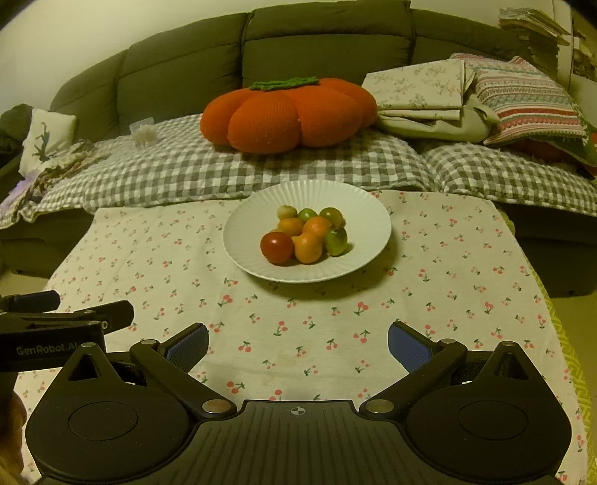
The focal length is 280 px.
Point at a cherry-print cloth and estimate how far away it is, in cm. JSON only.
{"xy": [452, 273], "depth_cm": 31.1}
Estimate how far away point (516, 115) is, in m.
0.406
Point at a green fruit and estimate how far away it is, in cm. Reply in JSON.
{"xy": [336, 238], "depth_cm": 31.5}
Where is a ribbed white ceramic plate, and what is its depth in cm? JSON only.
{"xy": [253, 218], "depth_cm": 38.8}
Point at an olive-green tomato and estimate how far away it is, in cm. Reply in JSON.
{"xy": [305, 214], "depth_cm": 37.8}
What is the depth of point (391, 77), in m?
0.611
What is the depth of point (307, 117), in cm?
42.1
